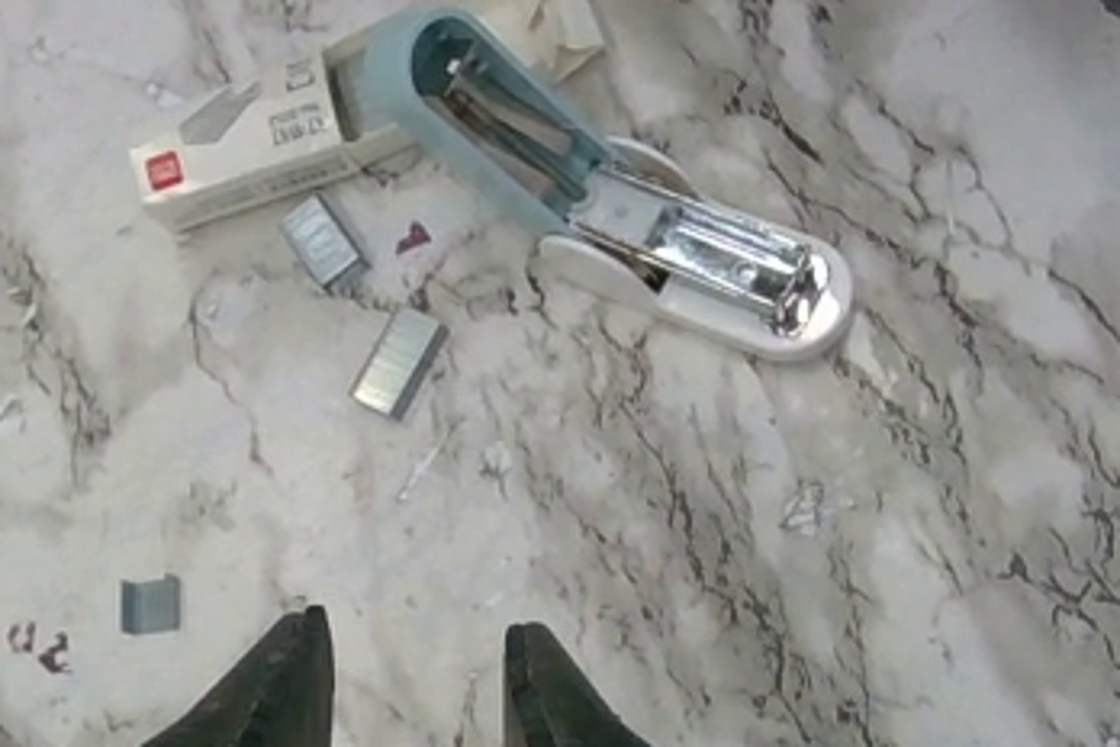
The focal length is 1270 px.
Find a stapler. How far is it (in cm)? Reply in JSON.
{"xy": [625, 230], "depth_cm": 27.2}
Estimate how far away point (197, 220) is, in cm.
32.6
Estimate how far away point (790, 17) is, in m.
0.293
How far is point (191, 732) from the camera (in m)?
0.108
